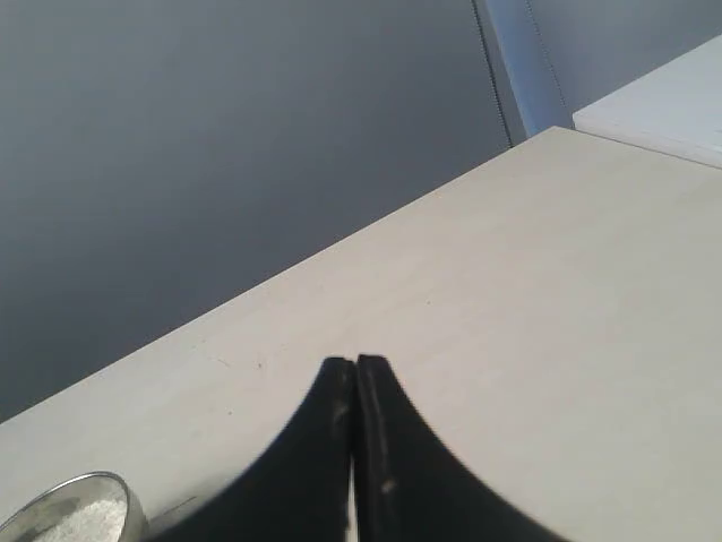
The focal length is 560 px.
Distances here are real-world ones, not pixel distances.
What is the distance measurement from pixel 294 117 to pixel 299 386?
1.700 feet

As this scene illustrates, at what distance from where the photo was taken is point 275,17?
2.671 feet

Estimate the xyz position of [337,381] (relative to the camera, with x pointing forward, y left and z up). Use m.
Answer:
(0.102, 0.004, -0.020)

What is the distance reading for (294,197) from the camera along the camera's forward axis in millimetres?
920

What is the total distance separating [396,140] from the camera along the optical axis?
0.933 meters

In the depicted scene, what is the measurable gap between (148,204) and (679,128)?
715 millimetres

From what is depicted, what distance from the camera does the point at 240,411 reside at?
1.631 feet

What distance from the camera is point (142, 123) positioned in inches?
32.26

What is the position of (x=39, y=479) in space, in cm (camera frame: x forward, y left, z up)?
(55.6, 31.4, -20.3)

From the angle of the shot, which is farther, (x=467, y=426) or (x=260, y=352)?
(x=260, y=352)

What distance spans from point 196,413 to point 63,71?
0.542 meters

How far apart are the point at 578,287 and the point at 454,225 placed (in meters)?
0.189

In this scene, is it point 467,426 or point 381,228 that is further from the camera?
point 381,228

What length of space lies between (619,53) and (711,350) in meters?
0.701

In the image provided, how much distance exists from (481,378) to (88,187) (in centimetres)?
68.6

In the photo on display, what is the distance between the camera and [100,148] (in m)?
0.818

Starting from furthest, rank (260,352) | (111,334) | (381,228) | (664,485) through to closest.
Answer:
1. (111,334)
2. (381,228)
3. (260,352)
4. (664,485)

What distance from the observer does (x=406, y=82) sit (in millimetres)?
900

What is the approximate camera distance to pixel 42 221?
83.6cm

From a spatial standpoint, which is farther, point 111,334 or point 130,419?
point 111,334

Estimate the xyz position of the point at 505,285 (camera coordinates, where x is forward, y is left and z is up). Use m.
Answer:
(0.472, -0.122, -0.012)

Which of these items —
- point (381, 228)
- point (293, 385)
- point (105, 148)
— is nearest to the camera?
point (293, 385)

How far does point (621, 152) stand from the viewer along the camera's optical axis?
56.5 centimetres
